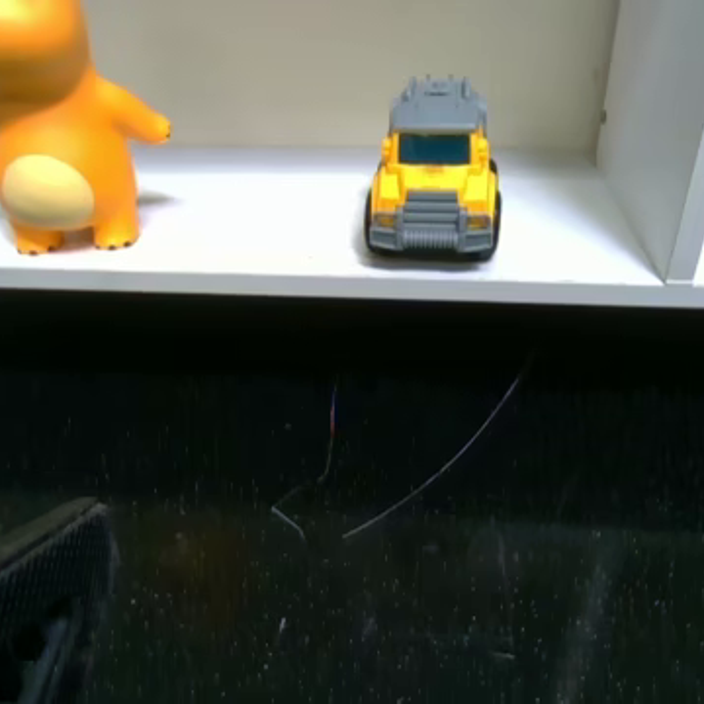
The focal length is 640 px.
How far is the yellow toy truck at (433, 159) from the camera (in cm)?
29.1
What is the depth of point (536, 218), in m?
0.352
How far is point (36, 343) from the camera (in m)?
0.422
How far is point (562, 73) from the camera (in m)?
0.429
